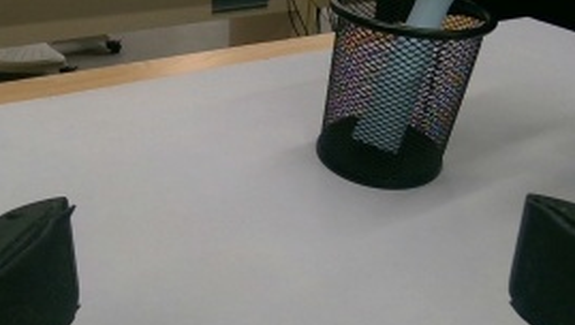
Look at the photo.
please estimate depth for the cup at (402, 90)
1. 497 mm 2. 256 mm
2. 256 mm
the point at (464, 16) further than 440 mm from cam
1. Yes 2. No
2. No
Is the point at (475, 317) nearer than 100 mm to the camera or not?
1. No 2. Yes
1. No
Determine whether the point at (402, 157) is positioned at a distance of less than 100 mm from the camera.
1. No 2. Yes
1. No
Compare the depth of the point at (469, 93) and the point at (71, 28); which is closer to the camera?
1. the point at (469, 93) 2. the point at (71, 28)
1. the point at (469, 93)
